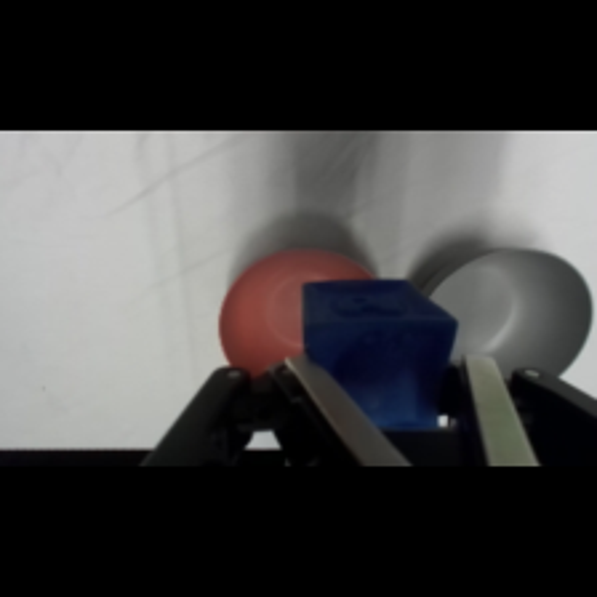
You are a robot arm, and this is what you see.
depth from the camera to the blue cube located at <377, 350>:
4.6 inches
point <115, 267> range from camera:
14.1 inches
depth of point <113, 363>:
15.8 inches
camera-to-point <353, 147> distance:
12.6 inches
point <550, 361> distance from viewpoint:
14.1 inches
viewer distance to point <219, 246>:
13.9 inches
